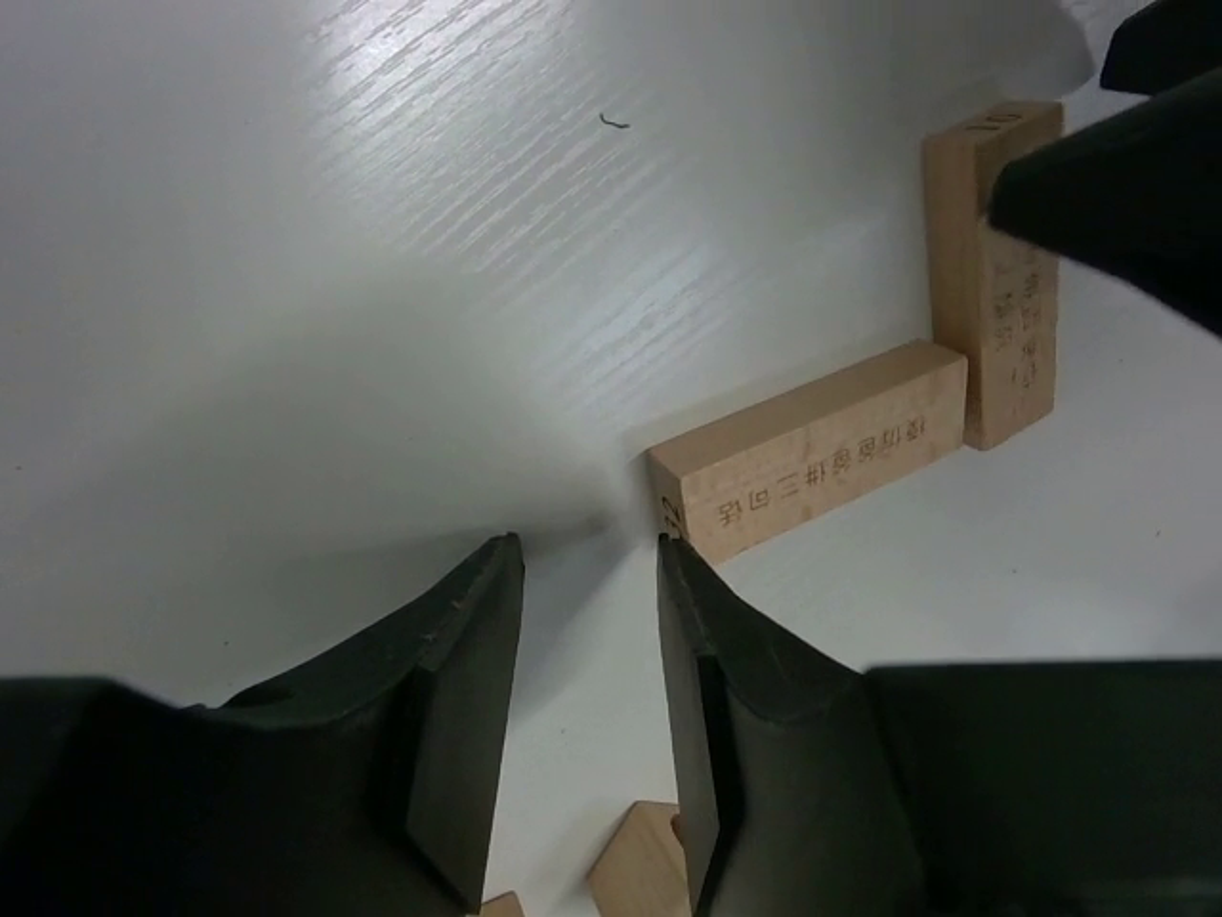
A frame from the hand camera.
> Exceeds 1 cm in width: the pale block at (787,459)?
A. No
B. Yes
B
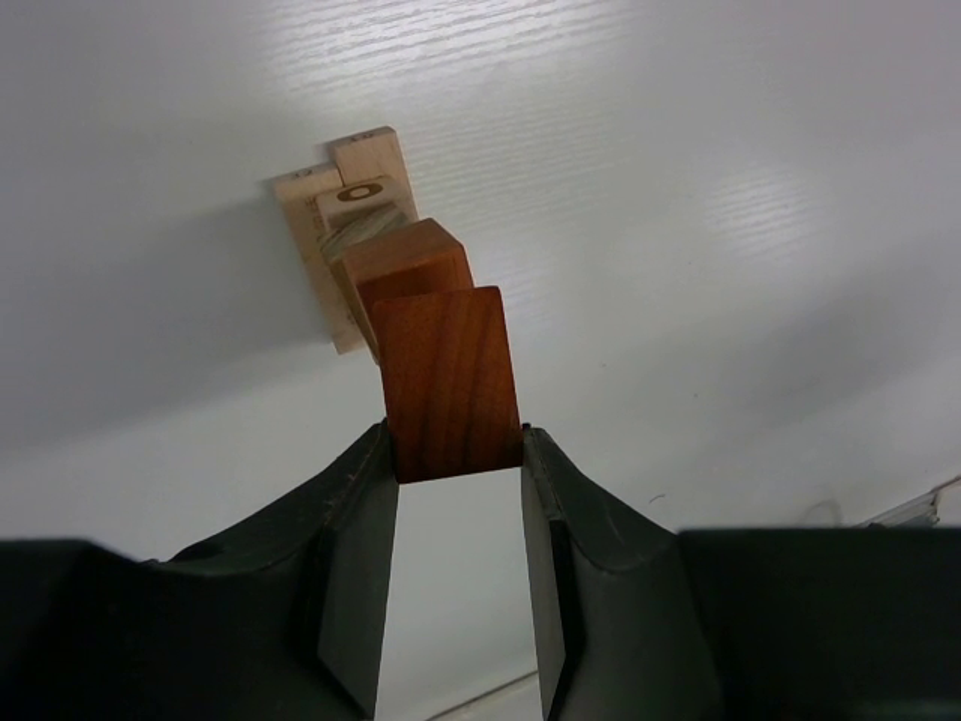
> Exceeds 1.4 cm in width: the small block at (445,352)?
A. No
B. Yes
B
